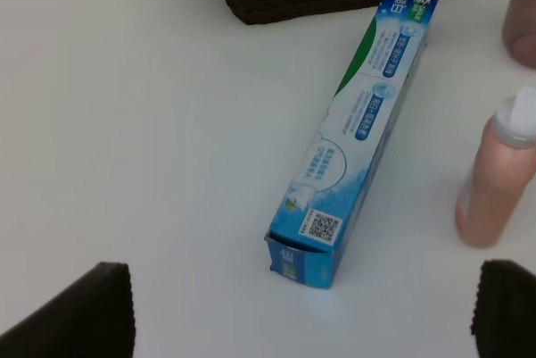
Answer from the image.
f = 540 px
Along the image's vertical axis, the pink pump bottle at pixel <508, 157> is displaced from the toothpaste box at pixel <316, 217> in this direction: up.
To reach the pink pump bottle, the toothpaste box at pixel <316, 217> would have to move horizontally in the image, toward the right.
